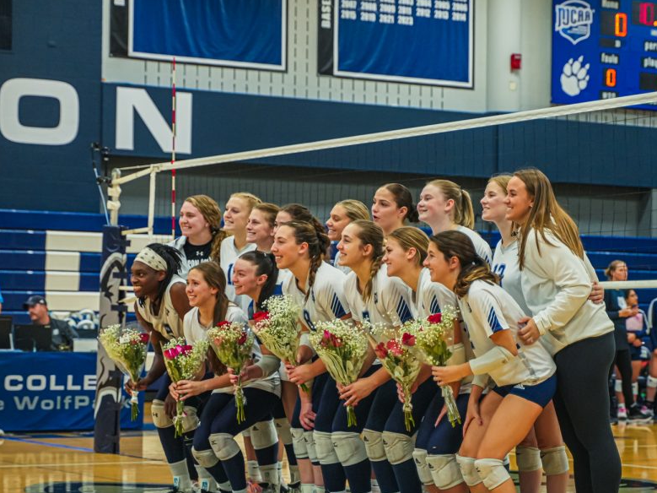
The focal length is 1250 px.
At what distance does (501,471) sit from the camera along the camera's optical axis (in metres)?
4.86

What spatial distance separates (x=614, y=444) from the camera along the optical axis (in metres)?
5.00

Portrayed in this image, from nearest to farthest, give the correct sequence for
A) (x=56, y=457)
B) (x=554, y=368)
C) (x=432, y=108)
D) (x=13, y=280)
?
1. (x=554, y=368)
2. (x=56, y=457)
3. (x=13, y=280)
4. (x=432, y=108)

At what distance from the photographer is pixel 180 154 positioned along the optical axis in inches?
662

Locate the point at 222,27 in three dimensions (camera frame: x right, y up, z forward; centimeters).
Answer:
(-148, 306, 1751)

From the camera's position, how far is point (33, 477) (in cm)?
809

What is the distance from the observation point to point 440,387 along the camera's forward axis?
5.11 m

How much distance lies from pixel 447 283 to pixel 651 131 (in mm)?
15457

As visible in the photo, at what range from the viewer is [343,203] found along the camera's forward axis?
6.08 m

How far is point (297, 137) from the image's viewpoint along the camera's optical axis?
17.4m

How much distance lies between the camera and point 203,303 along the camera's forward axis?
6222 millimetres

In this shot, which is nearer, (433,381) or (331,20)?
(433,381)

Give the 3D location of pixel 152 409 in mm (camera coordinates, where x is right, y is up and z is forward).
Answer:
(-942, -873, 6669)

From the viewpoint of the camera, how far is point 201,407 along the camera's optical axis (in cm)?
657

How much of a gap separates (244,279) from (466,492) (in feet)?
5.44

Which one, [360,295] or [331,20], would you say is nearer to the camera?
[360,295]

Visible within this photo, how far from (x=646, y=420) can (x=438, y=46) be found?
7277 mm

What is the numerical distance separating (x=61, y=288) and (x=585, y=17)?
9356 millimetres

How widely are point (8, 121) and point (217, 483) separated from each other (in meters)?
10.5

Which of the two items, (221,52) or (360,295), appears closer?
(360,295)

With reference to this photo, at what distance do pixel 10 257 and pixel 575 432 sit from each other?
462 inches

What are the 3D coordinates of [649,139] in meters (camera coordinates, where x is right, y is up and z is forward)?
(5.07, 1.68, 19.66)

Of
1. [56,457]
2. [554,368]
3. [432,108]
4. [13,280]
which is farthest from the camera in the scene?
[432,108]
